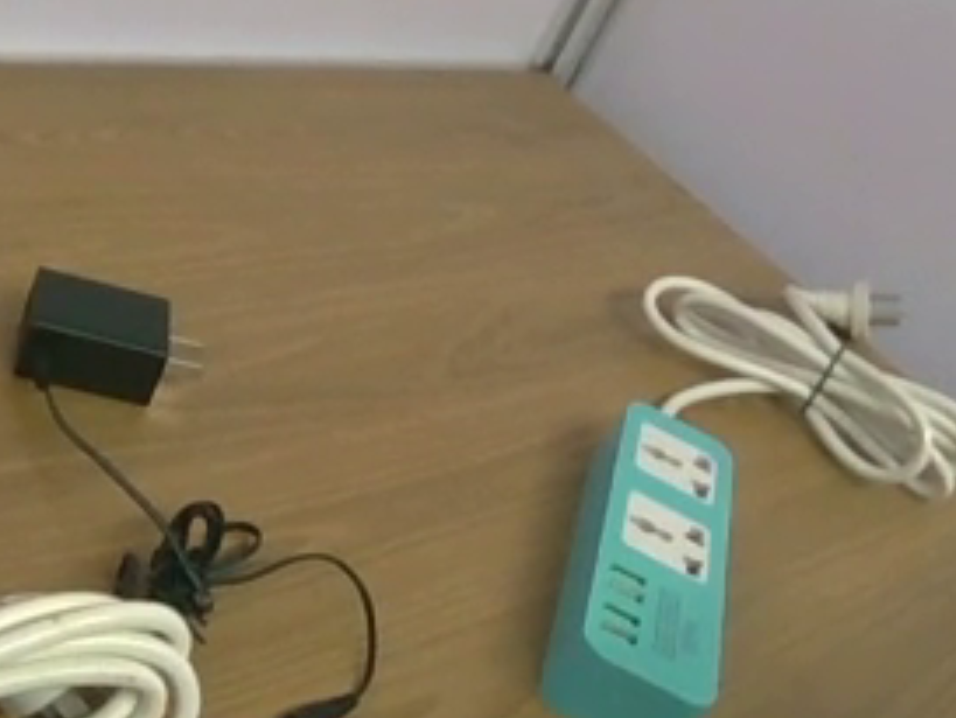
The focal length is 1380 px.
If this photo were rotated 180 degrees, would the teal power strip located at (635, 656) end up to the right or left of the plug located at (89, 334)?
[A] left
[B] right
A
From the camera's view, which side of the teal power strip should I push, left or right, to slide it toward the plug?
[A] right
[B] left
A
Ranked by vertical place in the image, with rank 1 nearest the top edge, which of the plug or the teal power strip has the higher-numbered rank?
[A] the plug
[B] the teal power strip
B
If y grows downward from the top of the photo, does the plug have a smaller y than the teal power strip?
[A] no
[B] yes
B
